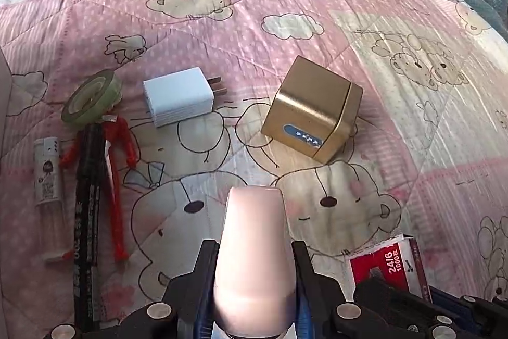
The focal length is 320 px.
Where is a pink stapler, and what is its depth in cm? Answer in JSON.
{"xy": [254, 290], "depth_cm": 8.5}
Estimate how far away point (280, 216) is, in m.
0.11
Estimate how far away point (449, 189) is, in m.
0.24
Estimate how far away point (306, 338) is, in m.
0.08
